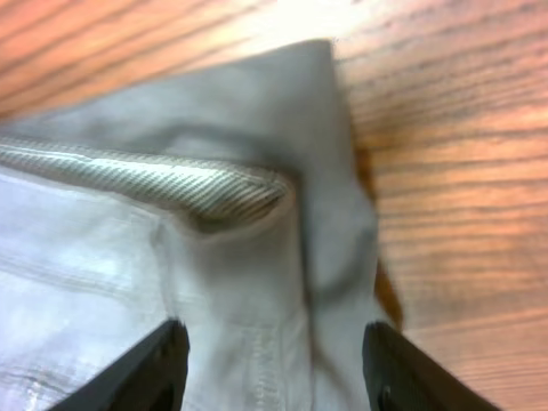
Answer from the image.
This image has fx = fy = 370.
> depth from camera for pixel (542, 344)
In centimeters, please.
About 14.9 centimeters from the camera.
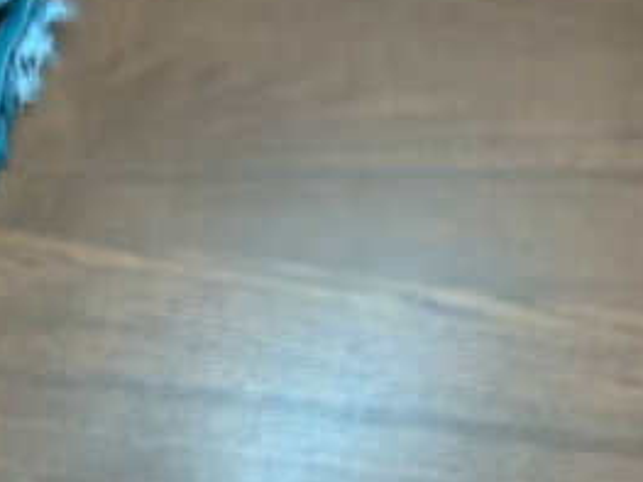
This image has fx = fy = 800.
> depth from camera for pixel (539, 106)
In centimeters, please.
About 50.8 centimeters from the camera.
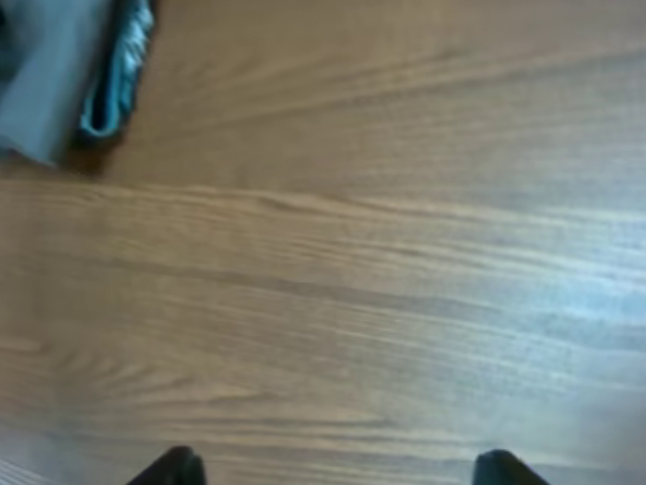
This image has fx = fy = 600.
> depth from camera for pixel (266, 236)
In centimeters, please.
About 50.7 centimeters from the camera.
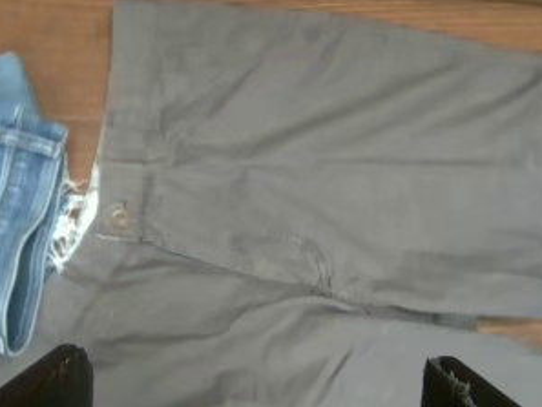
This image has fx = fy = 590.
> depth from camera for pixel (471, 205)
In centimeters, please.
About 56.7 centimeters from the camera.
